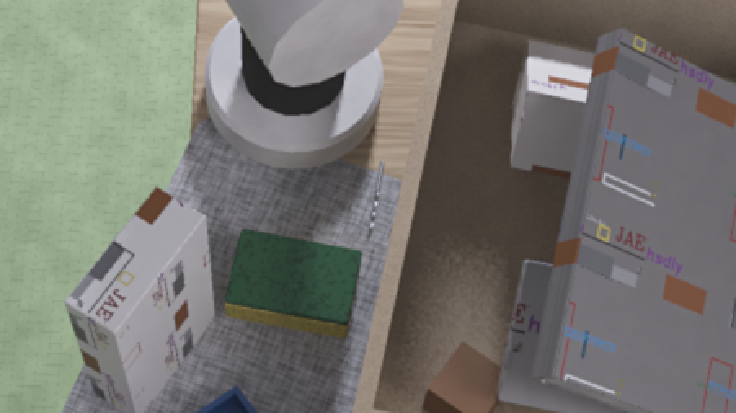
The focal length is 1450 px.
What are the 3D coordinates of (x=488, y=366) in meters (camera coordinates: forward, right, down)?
(1.005, 0.084, 0.111)

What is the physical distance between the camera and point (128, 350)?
2.976 ft

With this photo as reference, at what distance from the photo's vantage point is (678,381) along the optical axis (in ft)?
2.99

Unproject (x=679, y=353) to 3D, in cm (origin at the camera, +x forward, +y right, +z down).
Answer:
(91.5, 19.8, 9.3)

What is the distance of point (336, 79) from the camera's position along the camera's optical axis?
1078 mm

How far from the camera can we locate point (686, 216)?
36.82 inches

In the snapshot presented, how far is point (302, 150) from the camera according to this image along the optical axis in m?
1.09

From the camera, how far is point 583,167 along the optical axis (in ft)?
3.00

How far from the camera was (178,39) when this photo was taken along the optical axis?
2157 millimetres

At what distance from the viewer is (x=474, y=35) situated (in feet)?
3.86

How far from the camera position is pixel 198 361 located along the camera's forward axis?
1042 millimetres

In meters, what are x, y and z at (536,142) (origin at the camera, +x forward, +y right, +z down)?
(0.997, 0.116, -0.044)
